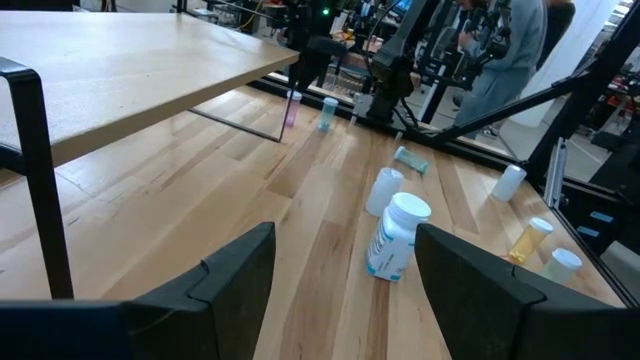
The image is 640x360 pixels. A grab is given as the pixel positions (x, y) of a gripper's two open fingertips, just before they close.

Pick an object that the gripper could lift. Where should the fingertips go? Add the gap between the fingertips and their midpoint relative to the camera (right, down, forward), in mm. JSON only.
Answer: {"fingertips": [[371, 221], [427, 237]], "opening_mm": 60, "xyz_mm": [77, 47, 324]}

